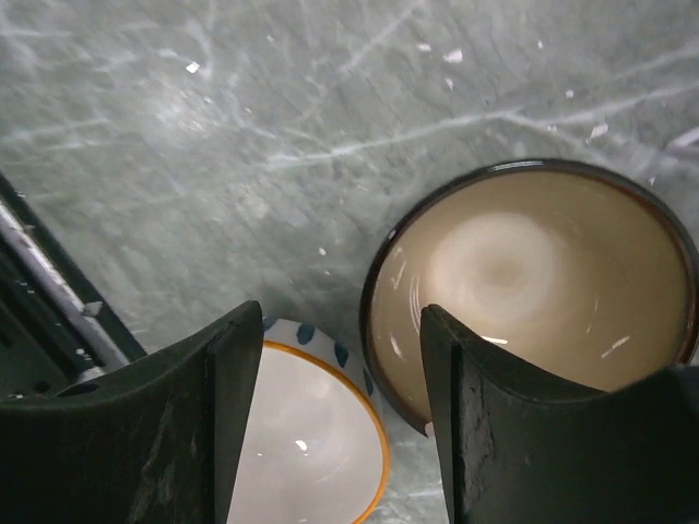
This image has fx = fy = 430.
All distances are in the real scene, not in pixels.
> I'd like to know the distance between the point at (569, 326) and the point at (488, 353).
~106 millimetres
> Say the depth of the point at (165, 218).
~209 millimetres
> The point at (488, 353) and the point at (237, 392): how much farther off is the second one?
~22 millimetres
